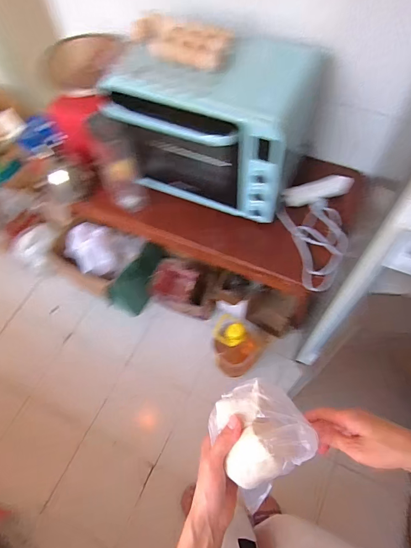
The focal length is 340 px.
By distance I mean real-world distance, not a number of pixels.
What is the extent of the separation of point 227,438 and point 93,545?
1.13 meters

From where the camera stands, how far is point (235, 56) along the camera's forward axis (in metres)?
0.90

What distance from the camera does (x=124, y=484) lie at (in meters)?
1.16

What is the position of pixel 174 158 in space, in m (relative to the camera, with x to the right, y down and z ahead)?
(-0.095, -0.343, 1.085)

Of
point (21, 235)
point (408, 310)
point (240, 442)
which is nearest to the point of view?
point (240, 442)

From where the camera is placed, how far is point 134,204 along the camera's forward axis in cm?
119.9

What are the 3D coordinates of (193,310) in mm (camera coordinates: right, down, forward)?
(-53, 167, 1418)

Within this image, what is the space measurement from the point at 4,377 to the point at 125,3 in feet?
4.89

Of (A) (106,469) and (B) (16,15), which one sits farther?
(B) (16,15)

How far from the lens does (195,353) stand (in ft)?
4.40

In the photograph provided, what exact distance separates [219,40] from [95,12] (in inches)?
26.26

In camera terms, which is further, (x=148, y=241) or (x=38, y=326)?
(x=38, y=326)

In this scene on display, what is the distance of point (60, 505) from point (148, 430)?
1.276ft

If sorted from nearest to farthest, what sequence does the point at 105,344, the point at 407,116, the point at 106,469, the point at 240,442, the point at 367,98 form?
the point at 240,442, the point at 407,116, the point at 367,98, the point at 106,469, the point at 105,344

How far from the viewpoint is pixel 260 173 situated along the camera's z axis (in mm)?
951

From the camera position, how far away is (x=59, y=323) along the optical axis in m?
1.48

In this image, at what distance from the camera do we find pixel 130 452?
3.979 ft

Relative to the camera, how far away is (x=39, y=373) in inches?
54.64

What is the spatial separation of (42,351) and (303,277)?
3.723ft

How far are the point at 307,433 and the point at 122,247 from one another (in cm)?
107.6

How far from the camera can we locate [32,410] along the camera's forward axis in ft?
4.31

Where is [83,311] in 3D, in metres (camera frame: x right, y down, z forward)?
(-0.542, 0.177, 1.489)

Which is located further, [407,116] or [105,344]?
[105,344]
